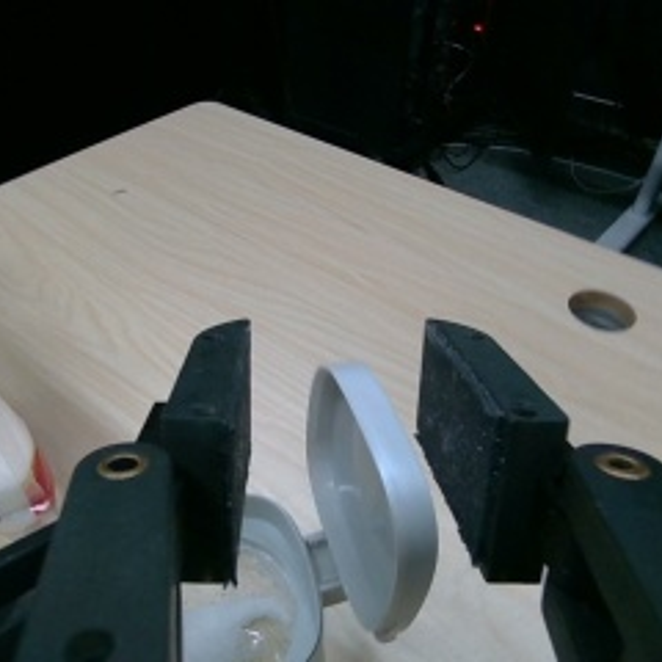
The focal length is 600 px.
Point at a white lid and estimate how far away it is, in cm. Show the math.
Location: (390, 575)
Endpoints: (329, 365), (412, 616)
Span in the image = sqrt((412 - 329)^2 + (616 - 365)^2) = 264 px
Physical span ≈ 7.5 cm
Depth = focal length * physical span / span in the image = 600 * 7.5 / 264 = 17.0 cm
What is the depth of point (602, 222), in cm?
162.4
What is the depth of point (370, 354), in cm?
43.5
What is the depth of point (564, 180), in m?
1.771
